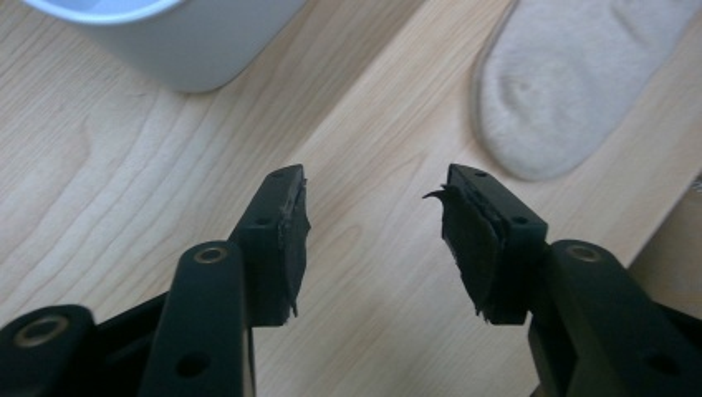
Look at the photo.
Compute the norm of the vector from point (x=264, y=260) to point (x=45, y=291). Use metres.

0.15 m

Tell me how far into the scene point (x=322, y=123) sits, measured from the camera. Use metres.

0.18 m

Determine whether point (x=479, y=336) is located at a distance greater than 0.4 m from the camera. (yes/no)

No

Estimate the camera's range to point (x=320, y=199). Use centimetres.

18 cm

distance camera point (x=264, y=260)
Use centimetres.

8 cm

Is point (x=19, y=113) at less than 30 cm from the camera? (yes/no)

Yes

